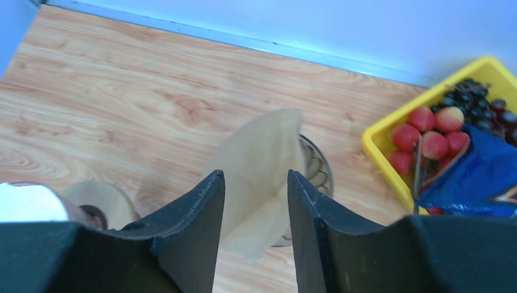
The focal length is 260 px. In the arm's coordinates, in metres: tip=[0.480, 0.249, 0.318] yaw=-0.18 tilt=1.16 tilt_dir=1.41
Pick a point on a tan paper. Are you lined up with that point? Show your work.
Tan paper: pixel (255, 157)
Spot straight below the gripper: (255, 191)
Offset right in the picture: about 0.001 m
Offset up in the picture: about 0.028 m
Picture right, in the arm's axes = (cos(yaw), sin(yaw)) = (cos(-0.18), sin(-0.18)) = (0.984, -0.179)
Picture up, in the arm's axes = (-sin(yaw), cos(yaw)) = (0.179, 0.984)
Move = offset right * picture right + offset up * picture up = 0.001 * (0.984, -0.179) + 0.028 * (0.179, 0.984) = (0.006, 0.027) m
New position = tip + move = (0.480, 0.249) + (0.006, 0.027) = (0.486, 0.276) m
Length of the move = sqrt(0.006^2 + 0.027^2) = 0.028 m
Lined up (within 0.02 m)? 0.028 >= 0.02, so no
